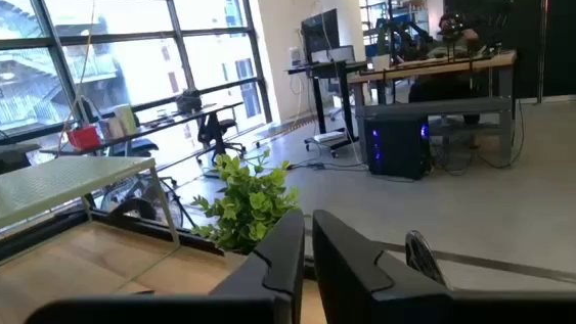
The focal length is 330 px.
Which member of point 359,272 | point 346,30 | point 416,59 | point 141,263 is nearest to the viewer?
point 359,272

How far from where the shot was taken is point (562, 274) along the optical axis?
1.531 m

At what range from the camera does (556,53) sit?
3.914m

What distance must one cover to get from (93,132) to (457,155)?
3079 mm

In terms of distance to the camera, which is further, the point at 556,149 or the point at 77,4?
the point at 77,4

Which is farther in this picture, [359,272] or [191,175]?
[191,175]

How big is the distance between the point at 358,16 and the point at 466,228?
2.588 meters

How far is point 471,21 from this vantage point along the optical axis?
288.2 centimetres

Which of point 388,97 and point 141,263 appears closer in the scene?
point 141,263

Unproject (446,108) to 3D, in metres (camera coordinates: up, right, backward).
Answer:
(0.433, 1.289, -2.721)

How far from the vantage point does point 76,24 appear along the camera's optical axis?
3.355 meters

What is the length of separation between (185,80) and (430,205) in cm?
329.1

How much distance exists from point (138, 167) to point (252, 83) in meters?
4.571

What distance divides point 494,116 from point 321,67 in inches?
65.46

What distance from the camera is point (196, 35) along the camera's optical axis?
4.278 m

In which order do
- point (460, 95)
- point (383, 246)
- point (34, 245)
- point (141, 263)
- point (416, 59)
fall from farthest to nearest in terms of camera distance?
point (416, 59) > point (460, 95) > point (383, 246) > point (34, 245) > point (141, 263)

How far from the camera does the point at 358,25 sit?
143.22 inches

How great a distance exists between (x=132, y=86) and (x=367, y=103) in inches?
104.28

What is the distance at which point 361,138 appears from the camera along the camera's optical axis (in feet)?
10.331

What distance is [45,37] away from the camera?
3179mm

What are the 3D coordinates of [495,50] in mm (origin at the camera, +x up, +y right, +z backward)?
(927, 1724, -2776)

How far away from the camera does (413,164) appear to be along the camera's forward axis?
276.5 cm

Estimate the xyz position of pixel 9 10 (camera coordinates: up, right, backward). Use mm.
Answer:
(1406, -2587, -2979)
